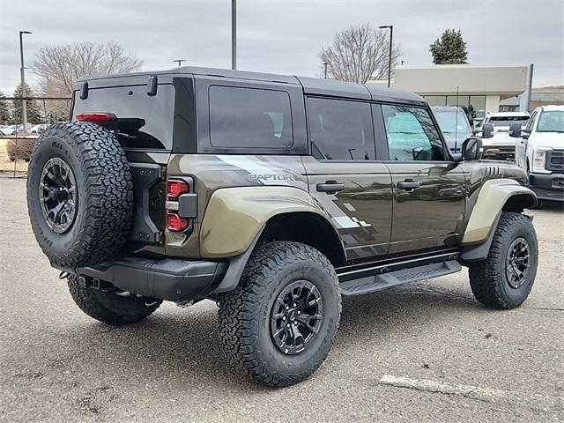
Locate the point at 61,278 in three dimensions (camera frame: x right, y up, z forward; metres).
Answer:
(-1.65, -0.50, 4.47)

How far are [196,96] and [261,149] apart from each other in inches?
22.2

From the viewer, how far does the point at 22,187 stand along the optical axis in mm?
15039

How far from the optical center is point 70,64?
33.2 metres

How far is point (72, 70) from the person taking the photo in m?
32.9

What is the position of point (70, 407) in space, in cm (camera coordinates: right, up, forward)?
(-122, -113, 343)

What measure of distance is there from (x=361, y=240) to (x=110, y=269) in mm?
1797

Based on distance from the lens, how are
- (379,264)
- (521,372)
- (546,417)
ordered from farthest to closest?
(379,264) > (521,372) > (546,417)

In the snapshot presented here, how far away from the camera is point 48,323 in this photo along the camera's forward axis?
4902mm

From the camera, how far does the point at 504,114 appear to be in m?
24.4

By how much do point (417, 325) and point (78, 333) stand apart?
276 cm

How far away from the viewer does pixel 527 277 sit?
565 cm

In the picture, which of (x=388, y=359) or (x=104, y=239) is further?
(x=388, y=359)

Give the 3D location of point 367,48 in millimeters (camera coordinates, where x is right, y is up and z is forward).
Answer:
(6180, 11758, 42969)

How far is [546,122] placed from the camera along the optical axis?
41.6ft

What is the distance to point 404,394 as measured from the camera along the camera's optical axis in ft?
12.0

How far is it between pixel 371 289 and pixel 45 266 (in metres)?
4.22

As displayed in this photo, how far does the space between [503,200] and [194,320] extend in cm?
297

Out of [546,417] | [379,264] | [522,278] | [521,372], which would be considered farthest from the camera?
[522,278]

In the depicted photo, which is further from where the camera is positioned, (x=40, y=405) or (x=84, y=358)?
(x=84, y=358)

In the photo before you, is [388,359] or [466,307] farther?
[466,307]

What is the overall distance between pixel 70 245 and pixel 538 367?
318cm

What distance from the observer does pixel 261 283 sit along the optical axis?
3.63 metres
